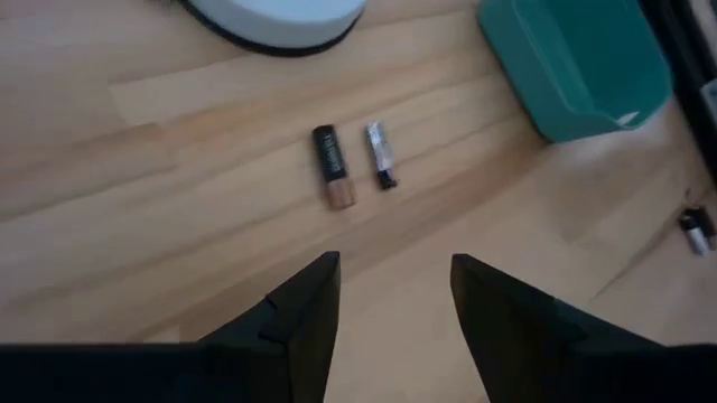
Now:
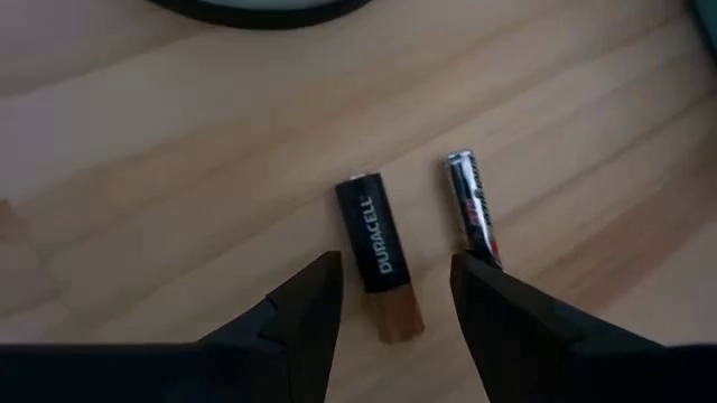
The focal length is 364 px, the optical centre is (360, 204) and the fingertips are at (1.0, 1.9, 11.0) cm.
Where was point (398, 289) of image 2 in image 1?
[342, 179]
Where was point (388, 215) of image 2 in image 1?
[337, 146]
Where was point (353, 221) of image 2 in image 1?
[320, 145]
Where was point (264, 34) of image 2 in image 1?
[283, 59]
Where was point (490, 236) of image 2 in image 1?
[389, 165]
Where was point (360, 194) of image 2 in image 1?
[325, 132]
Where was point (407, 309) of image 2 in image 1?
[347, 191]
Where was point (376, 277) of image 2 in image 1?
[330, 173]
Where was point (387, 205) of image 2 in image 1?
[337, 139]
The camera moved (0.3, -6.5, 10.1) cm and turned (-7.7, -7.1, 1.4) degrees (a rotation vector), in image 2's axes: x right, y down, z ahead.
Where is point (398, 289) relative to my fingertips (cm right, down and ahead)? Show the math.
In image 1: (342, 179)
Lens distortion: small
Corrected for the turn = (342, 179) rotated by (7.7, 7.1, -1.4) degrees = (386, 129)
Shift in y = 129 - 289 = -160 px
Pixels from centre = 129 - 204 = -75 px
Depth = (focal length · move down - pixels from centre · move ahead) / shift = (364 · (-6.5) - (-75) · 10.1) / (-160) = (-2366 - (-757.5)) / (-160) = -1608.5 / (-160) = 10.1 cm
Right of the camera = (x - centre x) · depth / focal length = (398 - 360) · 10.1 / 364 = 1.1 cm
Down from the camera = (y - centre y) · depth / focal length = (289 - 204) · 10.1 / 364 = 2.4 cm
Offset = (right, down, depth) - fingertips = (1.1, 2.4, 10.1) - (1.0, 1.9, 11.0) = (0.1, 0.5, -0.9) cm
If I closed now, would that point be between the fingertips? yes
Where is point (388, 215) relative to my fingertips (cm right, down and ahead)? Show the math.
In image 1: (337, 146)
Lens distortion: small
Corrected for the turn = (337, 146) rotated by (7.7, 7.1, -1.4) degrees = (380, 94)
Shift in y = 94 - 215 = -121 px
Pixels from centre = 94 - 204 = -110 px
Depth = (focal length · move down - pixels from centre · move ahead) / shift = (364 · (-6.5) - (-110) · 10.1) / (-121) = (-2366 - (-1111)) / (-121) = -1255 / (-121) = 10.4 cm
Right of the camera = (x - centre x) · depth / focal length = (388 - 360) · 10.4 / 364 = 0.8 cm
Down from the camera = (y - centre y) · depth / focal length = (215 - 204) · 10.4 / 364 = 0.3 cm
Offset = (right, down, depth) - fingertips = (0.8, 0.3, 10.4) - (1.0, 1.9, 11.0) = (-0.2, -1.6, -0.6) cm
If I closed now, would that point be between the fingertips? maybe
